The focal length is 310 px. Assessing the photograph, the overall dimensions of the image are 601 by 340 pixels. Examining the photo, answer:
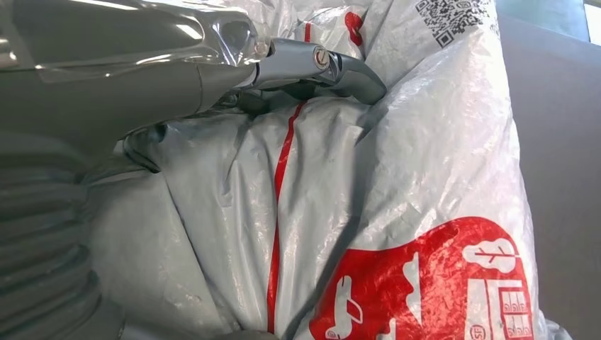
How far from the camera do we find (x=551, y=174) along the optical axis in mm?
147

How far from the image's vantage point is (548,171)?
148mm

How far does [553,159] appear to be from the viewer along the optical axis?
0.497ft
